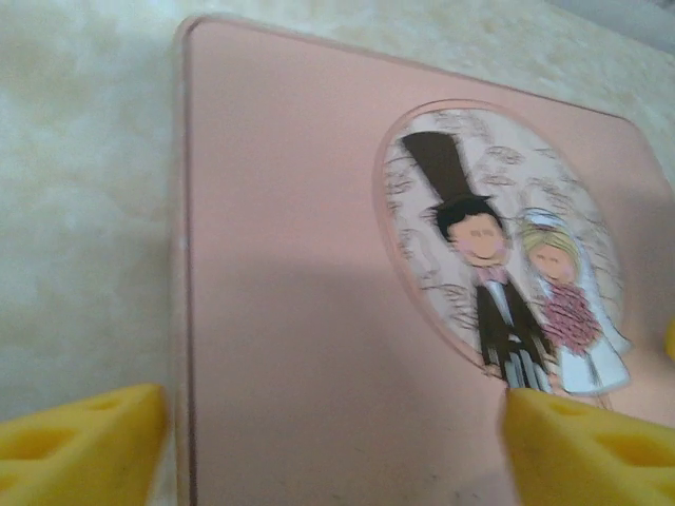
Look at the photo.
### Of point (167, 124) and point (552, 81), which one is farther from the camera?
point (552, 81)

### Okay, point (253, 441) versus the marbled table at pixel (84, 158): which one's closer to the camera?
point (253, 441)

### Tell me the distance from the viewpoint to point (343, 450). (Unit: cm)
9.8

### Is point (168, 245) set back farther from the camera than point (193, 83)? (Y/N)
Y

### Depth estimate for point (317, 436), please. (Unit: cm)
9.7

### How far apart are the marbled table at pixel (84, 158) and point (168, 245) in real space, point to point in cm?
5.6

### Next, the distance between point (253, 441) and point (552, 81). (Unit: cm)
43.0

